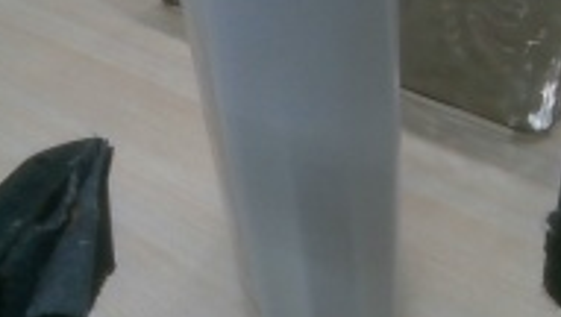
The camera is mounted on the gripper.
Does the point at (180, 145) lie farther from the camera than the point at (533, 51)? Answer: Yes.
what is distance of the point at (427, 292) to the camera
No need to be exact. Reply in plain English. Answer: Its depth is about 23 centimetres.
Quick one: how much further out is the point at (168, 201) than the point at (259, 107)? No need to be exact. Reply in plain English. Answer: About 14 centimetres.
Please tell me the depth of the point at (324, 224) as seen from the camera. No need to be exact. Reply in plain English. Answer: It's roughly 16 centimetres from the lens.
